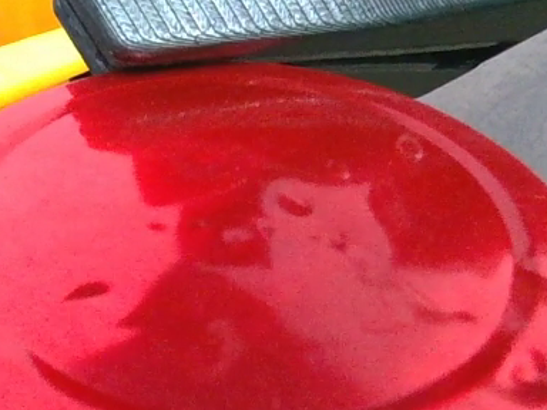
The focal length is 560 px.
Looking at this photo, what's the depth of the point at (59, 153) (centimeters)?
6.1 cm
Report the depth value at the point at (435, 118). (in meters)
0.074 m
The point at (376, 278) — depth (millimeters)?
53 mm
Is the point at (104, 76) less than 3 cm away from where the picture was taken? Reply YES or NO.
NO
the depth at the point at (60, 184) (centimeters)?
5.8 cm
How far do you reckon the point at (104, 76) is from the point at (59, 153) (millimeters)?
18 mm
